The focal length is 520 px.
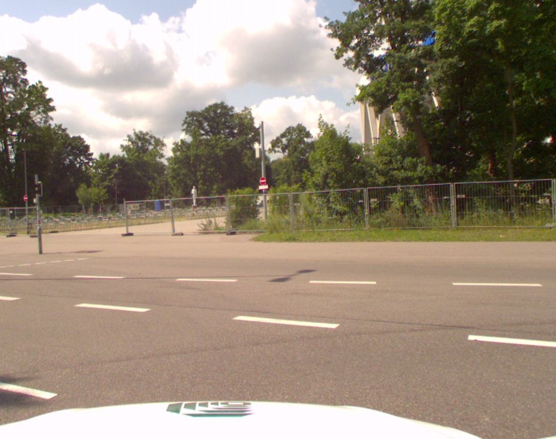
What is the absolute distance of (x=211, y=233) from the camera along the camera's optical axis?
27.5 m

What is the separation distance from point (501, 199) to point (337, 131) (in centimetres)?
872

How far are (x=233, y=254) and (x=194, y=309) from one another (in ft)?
32.8

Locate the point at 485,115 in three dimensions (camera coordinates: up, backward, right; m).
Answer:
(4.65, -25.05, 9.12)

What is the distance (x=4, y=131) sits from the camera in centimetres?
5977

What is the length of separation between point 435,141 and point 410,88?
10.2 feet

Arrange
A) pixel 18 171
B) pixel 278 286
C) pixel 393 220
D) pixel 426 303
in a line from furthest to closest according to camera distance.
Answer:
pixel 18 171
pixel 393 220
pixel 278 286
pixel 426 303

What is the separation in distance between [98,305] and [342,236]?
14.9m

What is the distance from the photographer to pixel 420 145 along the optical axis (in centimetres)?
2517

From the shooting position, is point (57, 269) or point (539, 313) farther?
point (57, 269)

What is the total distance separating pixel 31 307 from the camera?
8.29 metres

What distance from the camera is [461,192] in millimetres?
25525

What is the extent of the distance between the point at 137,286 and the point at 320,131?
1948cm

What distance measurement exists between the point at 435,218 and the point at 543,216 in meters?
4.06

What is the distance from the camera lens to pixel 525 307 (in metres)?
8.14

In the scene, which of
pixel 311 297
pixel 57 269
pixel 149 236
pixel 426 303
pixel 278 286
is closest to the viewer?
pixel 426 303

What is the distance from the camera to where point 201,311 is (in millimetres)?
7993

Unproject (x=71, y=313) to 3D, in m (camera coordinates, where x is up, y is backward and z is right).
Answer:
(-1.43, -7.59, -3.17)

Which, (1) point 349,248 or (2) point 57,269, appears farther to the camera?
(1) point 349,248

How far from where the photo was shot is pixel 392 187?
26121mm

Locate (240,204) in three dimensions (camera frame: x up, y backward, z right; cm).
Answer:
(86, -2992, -236)

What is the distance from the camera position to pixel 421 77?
2315 cm

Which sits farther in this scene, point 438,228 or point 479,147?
point 479,147
